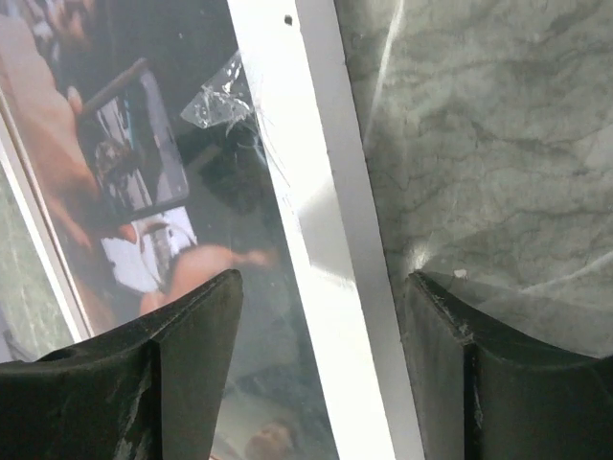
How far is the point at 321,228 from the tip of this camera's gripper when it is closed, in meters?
0.019

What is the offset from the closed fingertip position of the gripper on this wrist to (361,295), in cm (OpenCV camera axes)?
(1.4, 0.6, 0.0)

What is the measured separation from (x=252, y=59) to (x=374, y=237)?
0.251 ft

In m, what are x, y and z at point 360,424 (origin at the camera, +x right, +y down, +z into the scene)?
(0.023, 0.082, 0.174)

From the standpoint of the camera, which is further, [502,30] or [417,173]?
[417,173]

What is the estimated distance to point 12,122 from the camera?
0.333 metres

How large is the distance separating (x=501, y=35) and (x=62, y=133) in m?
0.277

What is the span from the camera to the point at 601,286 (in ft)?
0.359

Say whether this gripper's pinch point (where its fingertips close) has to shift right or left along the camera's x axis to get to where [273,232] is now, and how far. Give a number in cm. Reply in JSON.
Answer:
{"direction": "left", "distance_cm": 2.0}

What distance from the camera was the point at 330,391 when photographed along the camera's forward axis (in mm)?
179

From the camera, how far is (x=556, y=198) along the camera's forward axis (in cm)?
11.0

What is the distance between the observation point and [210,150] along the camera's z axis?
0.623 feet

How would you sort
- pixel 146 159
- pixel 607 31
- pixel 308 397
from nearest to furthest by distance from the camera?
pixel 607 31 → pixel 308 397 → pixel 146 159

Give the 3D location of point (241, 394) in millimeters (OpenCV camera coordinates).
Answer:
(-37, 95, 244)

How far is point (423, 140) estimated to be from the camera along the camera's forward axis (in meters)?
0.131

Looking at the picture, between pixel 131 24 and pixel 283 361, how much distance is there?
17.6 cm

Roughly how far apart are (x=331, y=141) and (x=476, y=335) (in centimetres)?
7.9

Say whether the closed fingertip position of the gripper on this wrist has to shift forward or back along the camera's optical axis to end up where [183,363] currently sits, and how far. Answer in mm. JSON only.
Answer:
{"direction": "back", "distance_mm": 51}

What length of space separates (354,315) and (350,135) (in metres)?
0.065

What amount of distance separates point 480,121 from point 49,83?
0.270 meters

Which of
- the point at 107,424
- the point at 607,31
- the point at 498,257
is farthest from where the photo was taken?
the point at 498,257

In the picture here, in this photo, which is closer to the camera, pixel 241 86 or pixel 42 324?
pixel 241 86

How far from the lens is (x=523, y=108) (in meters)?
0.109

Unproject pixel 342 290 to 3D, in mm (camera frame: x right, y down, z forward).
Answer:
(14, 22, 153)

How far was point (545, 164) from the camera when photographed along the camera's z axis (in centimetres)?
10.9

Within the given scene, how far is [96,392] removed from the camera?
6.5cm

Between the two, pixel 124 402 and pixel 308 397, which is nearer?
pixel 124 402
